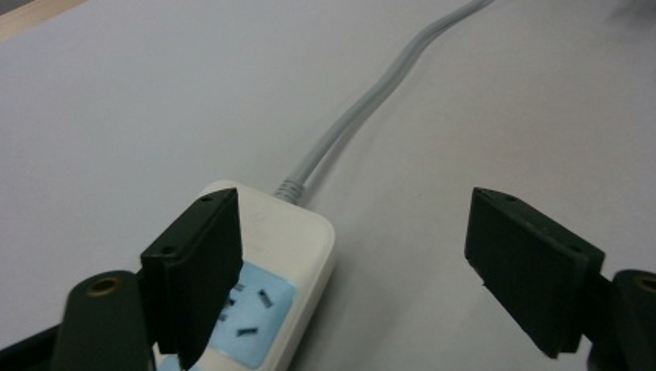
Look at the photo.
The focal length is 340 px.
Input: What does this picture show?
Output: A robot gripper's two dark jaws are open above a pale surface, with a white power strip and its grey cord lying below.
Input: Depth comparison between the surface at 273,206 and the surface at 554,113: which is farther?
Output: the surface at 554,113
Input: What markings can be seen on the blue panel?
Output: Dark socket slots
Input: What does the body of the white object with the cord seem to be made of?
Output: It seems to be made of hard plastic.
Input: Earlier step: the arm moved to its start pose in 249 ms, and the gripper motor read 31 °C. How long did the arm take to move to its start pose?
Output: 249 ms
